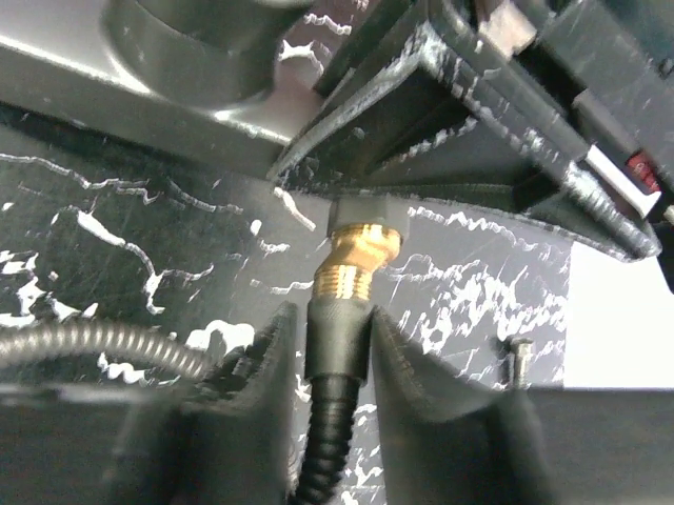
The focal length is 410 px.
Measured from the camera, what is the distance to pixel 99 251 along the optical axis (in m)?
0.161

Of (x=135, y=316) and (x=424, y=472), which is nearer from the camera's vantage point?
(x=424, y=472)

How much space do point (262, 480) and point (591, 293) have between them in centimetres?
59.8

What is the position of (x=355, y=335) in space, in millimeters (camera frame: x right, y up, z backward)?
(4, -23, -123)

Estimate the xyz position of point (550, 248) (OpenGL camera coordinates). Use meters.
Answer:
(0.256, 0.010, -0.503)

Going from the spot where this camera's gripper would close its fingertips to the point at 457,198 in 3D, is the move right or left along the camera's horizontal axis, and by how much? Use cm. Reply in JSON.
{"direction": "right", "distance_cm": 3.8}

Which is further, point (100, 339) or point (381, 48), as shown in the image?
point (100, 339)

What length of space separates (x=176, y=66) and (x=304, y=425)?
0.189 m

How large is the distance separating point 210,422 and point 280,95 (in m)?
0.120

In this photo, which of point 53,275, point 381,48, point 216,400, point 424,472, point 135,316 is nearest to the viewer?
point 424,472

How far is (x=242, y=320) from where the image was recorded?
20.7 cm

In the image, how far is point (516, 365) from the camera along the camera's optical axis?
420mm

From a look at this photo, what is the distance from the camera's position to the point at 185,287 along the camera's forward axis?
0.609ft

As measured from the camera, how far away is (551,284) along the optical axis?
508 millimetres

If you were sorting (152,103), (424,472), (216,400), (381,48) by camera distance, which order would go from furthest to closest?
(152,103) > (381,48) > (216,400) > (424,472)

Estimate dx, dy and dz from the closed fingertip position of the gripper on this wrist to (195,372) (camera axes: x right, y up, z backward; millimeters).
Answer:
(-66, -34, -41)

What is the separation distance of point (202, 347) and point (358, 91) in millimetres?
141

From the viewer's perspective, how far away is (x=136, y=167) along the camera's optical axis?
170mm

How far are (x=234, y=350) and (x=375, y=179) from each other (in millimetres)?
117

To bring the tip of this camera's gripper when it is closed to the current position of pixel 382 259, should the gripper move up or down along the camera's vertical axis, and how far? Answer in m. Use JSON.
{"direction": "up", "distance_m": 0.019}

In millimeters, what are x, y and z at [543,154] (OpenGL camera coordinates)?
(48, 25, -98)

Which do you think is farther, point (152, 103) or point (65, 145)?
point (65, 145)

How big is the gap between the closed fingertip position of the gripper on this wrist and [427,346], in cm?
19.1

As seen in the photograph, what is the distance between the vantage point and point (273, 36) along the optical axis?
0.107m

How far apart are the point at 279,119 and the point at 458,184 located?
0.062 metres

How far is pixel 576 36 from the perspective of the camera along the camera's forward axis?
3.16 inches

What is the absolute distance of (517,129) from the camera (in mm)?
93
